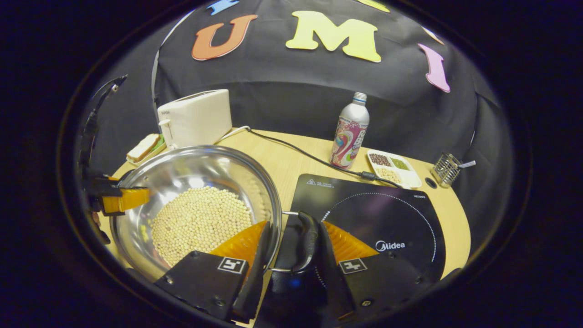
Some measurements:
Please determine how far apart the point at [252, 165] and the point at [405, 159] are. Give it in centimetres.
46.9
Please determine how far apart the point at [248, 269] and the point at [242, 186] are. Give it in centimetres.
15.6
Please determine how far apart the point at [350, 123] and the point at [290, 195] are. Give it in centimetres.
20.1
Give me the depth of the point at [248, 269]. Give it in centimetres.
6.5
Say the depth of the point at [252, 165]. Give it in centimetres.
18.9
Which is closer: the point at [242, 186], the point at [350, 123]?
point at [242, 186]
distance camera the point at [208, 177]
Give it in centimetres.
22.0
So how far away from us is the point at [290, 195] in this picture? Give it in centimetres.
25.8
